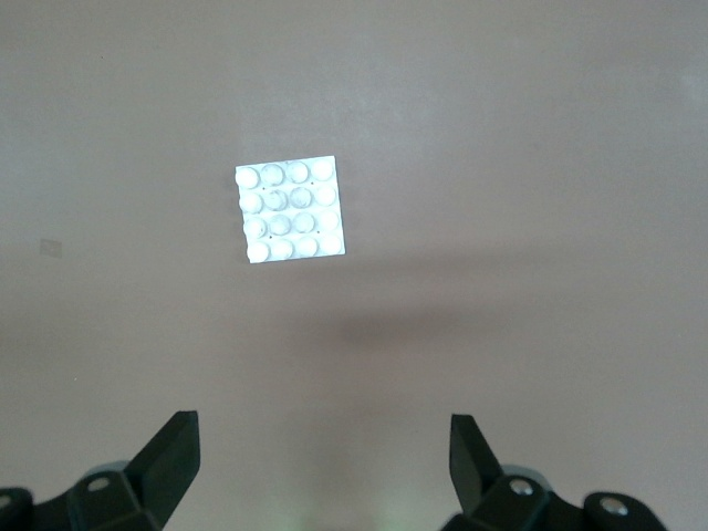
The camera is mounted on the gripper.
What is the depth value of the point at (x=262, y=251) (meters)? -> I'd estimate 0.567m.
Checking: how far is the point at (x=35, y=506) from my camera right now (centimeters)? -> It's roughly 10.7cm from the lens.
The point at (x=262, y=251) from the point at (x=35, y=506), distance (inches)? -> It's about 18.5in.
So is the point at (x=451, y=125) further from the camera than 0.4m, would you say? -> yes
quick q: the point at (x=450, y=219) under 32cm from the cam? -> no
